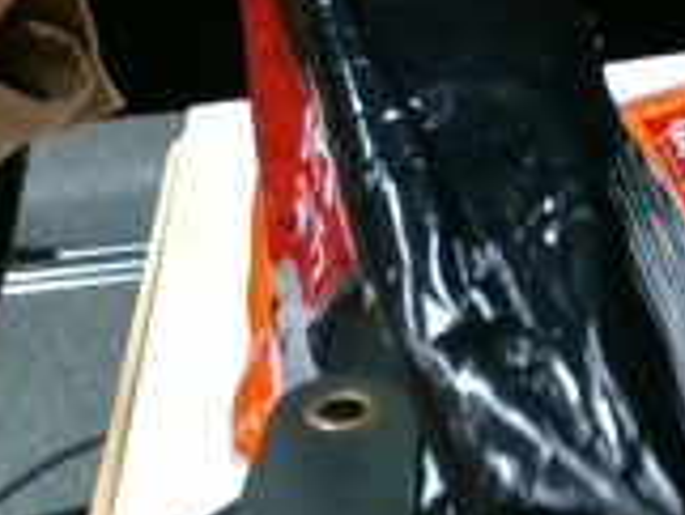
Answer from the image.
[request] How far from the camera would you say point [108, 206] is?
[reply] Roughly 62.5 inches.
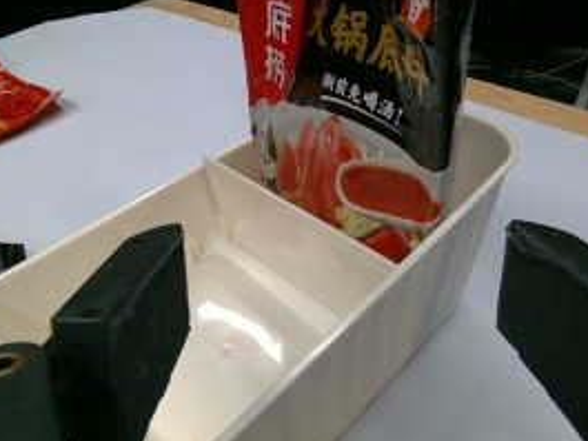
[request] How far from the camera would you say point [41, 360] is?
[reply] Roughly 2.5 inches.
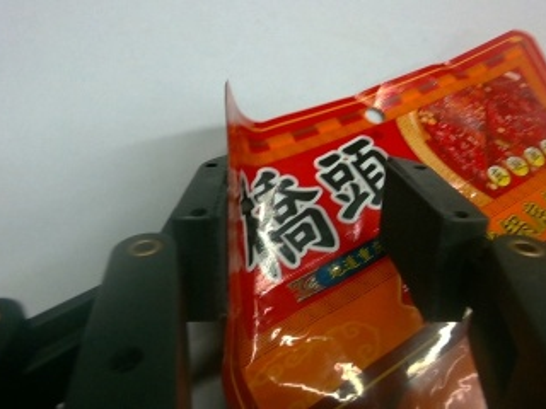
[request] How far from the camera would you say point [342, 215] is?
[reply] Roughly 4.3 inches.
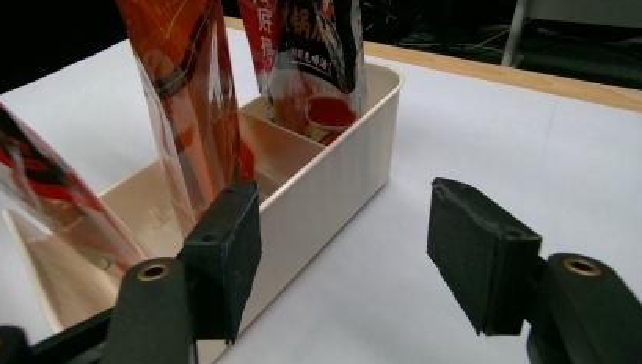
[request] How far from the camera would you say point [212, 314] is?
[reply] Roughly 2.8 inches.
